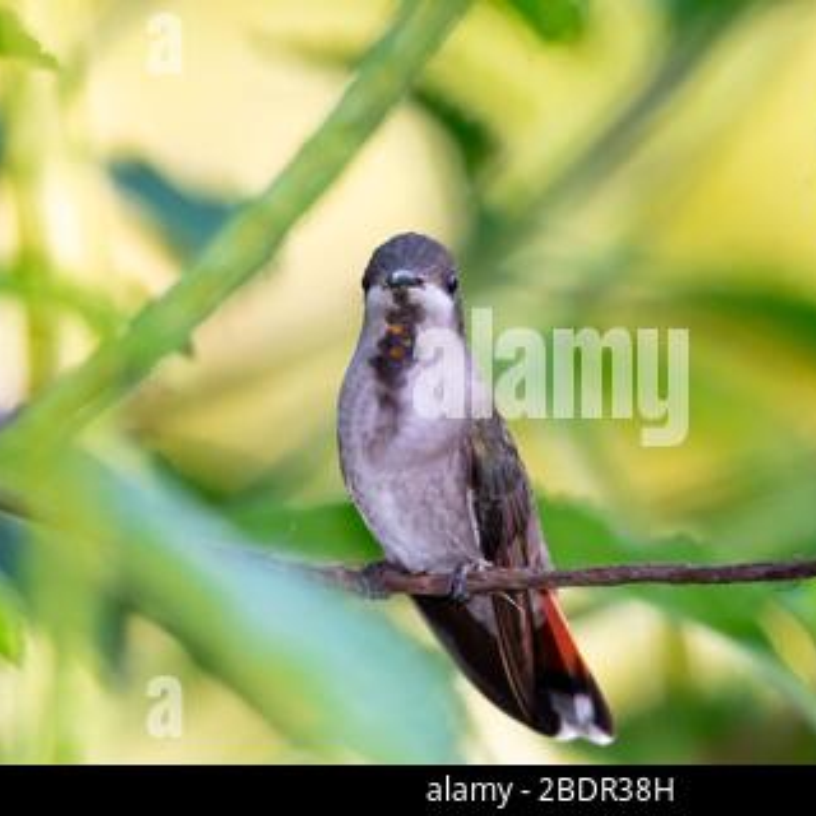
Let me know the length of the hummingbird @ (455,493). [m] Tell me briefly.
0.090 m end to end.
Can I get the width of the hummingbird @ (455,493), in m? Tell me briefly.
Approximately 0.029 m.
